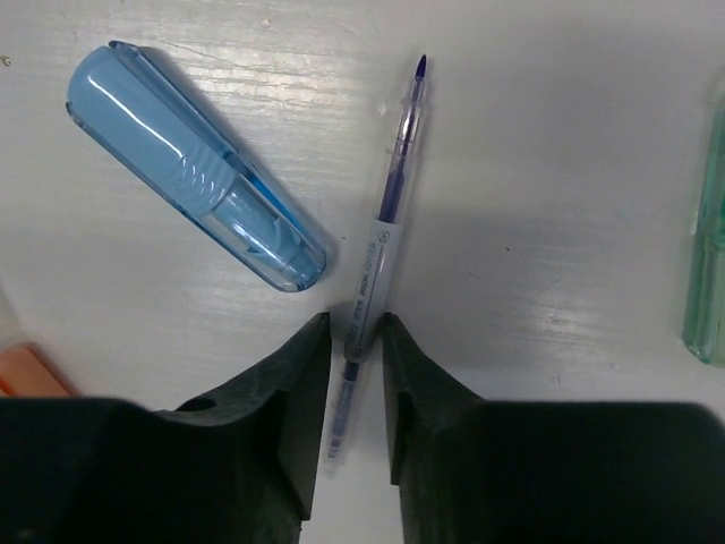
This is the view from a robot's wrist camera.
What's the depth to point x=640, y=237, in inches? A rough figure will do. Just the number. 5
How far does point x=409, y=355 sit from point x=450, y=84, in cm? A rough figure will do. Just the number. 7
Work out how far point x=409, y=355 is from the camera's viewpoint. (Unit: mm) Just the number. 106
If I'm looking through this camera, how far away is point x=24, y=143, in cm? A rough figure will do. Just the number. 14
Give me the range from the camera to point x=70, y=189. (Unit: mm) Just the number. 140
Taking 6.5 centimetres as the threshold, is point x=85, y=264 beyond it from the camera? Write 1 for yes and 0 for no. 1
